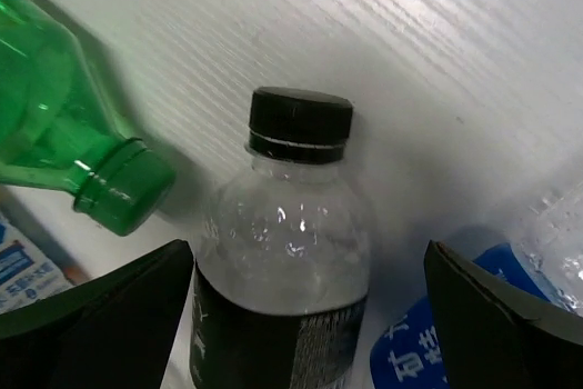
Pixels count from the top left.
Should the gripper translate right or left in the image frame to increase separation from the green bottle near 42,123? Right
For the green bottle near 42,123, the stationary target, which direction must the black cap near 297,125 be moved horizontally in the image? Left
